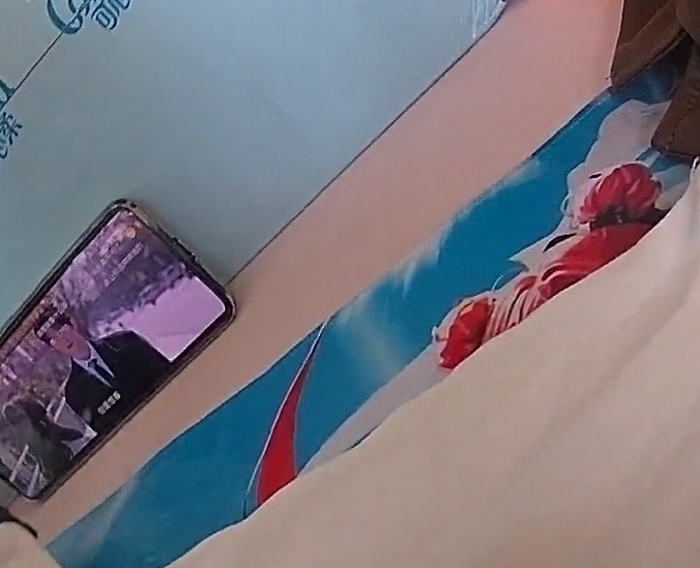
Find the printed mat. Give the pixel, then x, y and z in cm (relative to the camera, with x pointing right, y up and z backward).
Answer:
[355,342], at (0.2, -2.0, -26.6)

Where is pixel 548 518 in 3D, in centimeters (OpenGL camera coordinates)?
(4.4, -4.8, -15.7)

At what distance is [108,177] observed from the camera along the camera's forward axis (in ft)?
1.134

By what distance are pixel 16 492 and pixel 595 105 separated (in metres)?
0.371

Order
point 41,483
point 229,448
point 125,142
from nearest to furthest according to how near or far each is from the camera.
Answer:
point 229,448, point 125,142, point 41,483

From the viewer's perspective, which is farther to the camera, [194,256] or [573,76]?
[194,256]

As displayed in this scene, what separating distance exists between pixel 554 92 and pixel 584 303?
12.2 cm

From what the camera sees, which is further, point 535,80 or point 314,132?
point 314,132

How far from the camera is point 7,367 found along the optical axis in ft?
1.191

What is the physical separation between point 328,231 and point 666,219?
0.592 ft

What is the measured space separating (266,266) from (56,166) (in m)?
0.109

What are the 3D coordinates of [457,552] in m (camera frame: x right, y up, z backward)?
(0.026, -0.059, -0.167)

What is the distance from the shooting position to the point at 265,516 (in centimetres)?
21.6

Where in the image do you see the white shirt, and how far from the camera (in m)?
(552, 560), 0.149 m

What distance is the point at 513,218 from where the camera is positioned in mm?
249

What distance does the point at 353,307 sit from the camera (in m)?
0.283

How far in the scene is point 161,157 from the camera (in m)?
0.348

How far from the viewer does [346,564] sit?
0.184 metres

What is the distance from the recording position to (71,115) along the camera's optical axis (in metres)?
0.330
